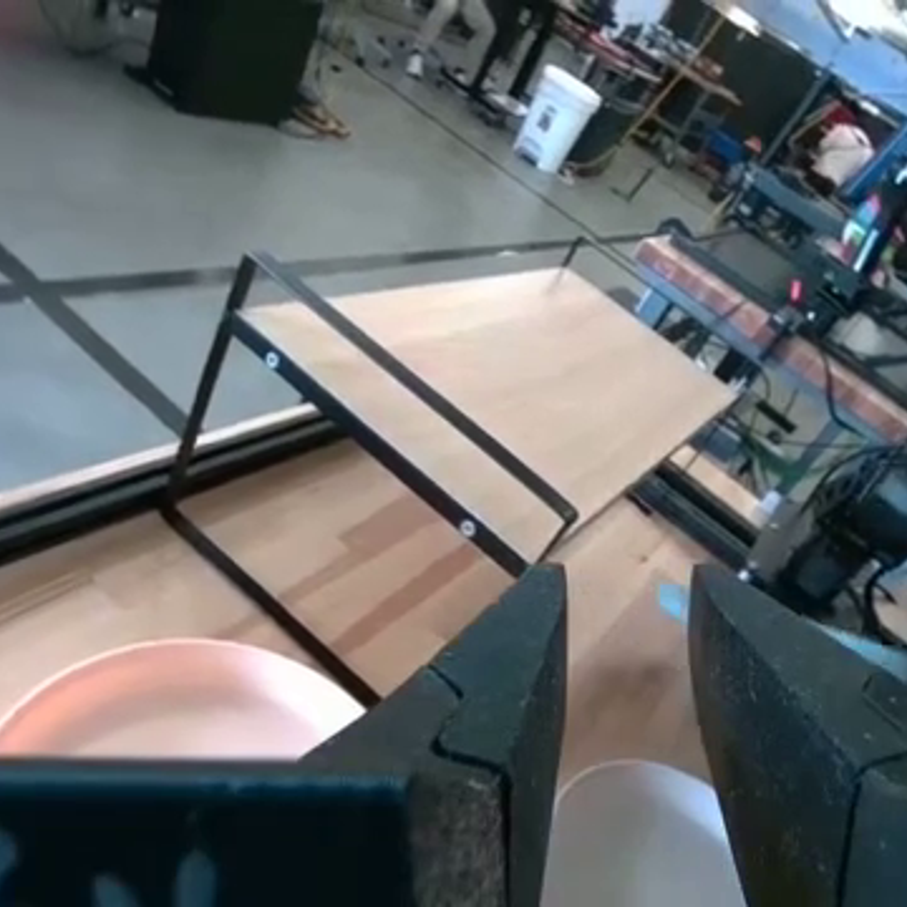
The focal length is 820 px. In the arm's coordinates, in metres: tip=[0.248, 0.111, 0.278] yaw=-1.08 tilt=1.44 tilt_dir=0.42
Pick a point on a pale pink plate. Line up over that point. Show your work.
Pale pink plate: pixel (175, 696)
Going straight down, the gripper lands: below the picture
Offset right in the picture ≈ -0.072 m
Offset up in the picture ≈ 0.203 m
Picture right, in the arm's axes = (cos(yaw), sin(yaw)) = (cos(-1.08), sin(-1.08)) = (0.471, -0.882)
Picture up, in the arm's axes = (-sin(yaw), cos(yaw)) = (0.882, 0.471)
Move = offset right × picture right + offset up × picture up = -0.072 × (0.471, -0.882) + 0.203 × (0.882, 0.471) = (0.145, 0.159) m
Target = tip + move = (0.248, 0.111) + (0.145, 0.159) = (0.393, 0.270) m
Distance to move = √(0.145² + 0.159²) = 0.215 m
Lined up before the move (within 0.02 m)? 0.215 ≥ 0.02, so no
